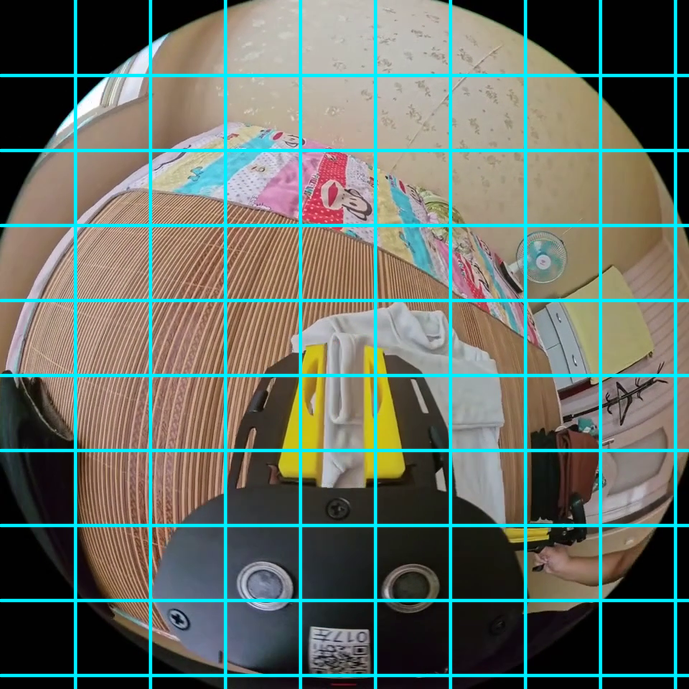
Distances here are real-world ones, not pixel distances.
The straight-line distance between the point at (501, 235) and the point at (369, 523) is 176cm.
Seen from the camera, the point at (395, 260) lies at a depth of 51cm.
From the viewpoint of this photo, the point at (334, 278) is 38cm away.
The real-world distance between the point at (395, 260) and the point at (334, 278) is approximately 23cm.
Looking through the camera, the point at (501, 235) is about 107cm away.
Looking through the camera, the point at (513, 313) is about 91cm away.
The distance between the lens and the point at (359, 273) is 42cm.
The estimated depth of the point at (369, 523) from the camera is 4cm.
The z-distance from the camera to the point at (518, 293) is 114cm.
